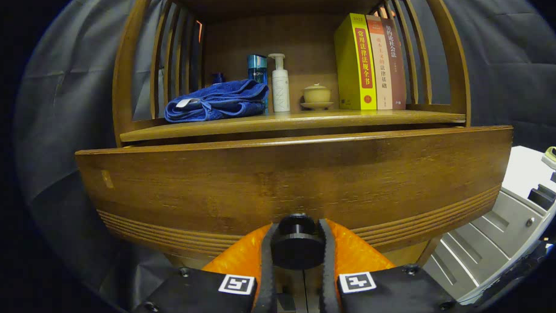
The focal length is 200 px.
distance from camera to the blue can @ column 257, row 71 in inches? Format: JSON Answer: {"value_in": 18.8}
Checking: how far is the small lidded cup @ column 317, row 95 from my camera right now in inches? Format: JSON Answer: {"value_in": 18.7}
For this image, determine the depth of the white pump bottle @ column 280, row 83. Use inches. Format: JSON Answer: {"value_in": 19.8}
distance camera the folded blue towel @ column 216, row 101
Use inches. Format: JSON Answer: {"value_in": 12.4}
